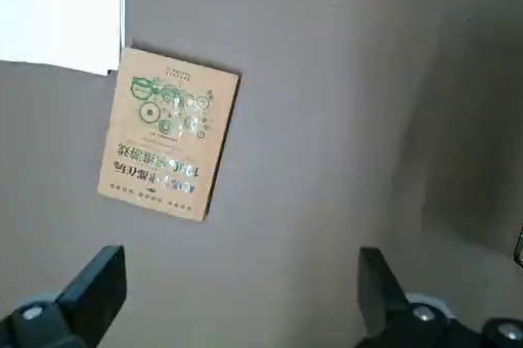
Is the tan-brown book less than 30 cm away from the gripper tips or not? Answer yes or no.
No.
